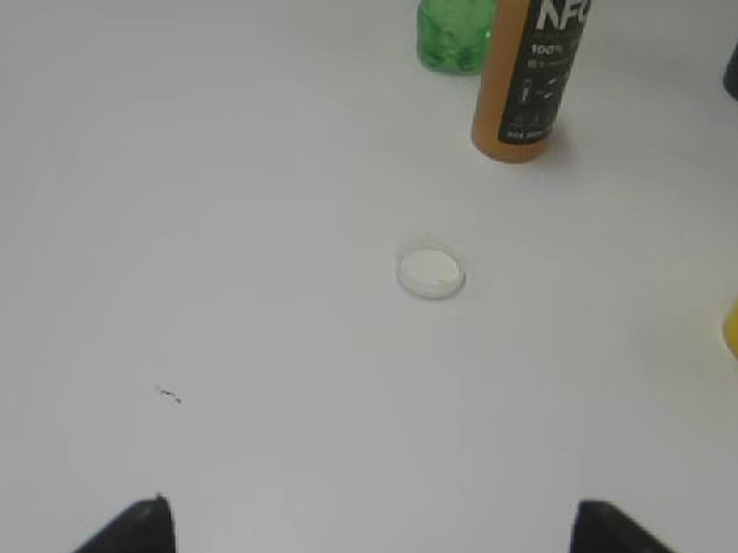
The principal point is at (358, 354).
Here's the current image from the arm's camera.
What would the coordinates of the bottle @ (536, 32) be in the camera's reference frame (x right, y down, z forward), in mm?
96, -175, 422
